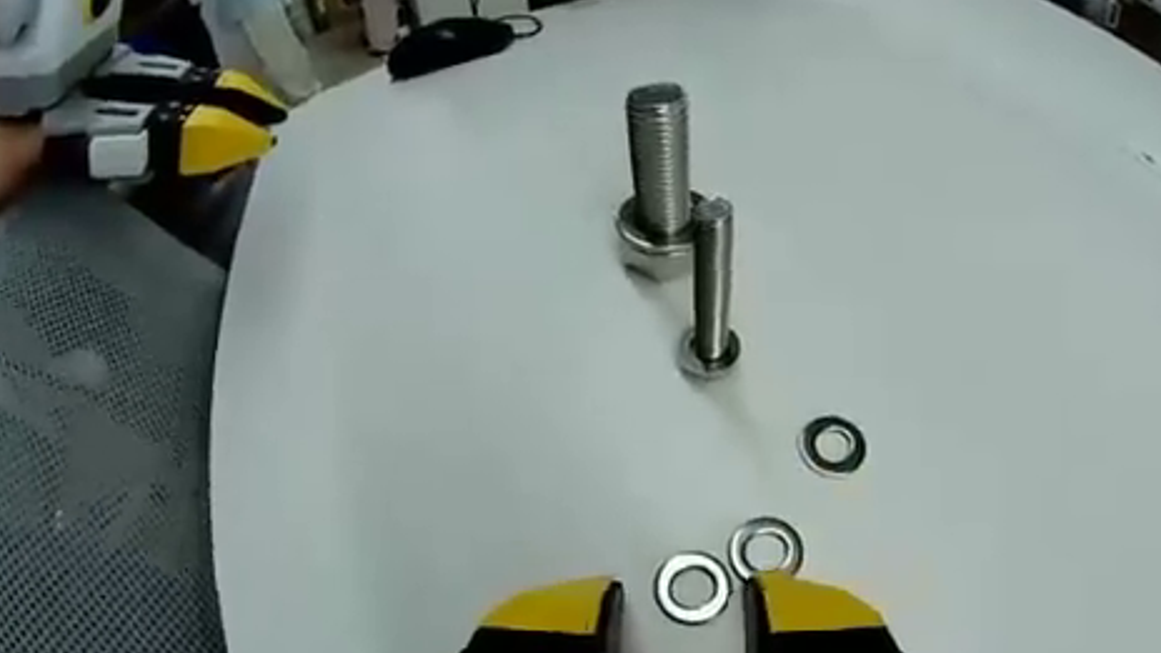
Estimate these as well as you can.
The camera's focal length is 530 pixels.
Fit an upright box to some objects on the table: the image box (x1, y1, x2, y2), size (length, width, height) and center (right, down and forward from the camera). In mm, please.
1. silver metal bolt: [678, 198, 741, 380], [17, 10, 59], [34, -7, 137] mm

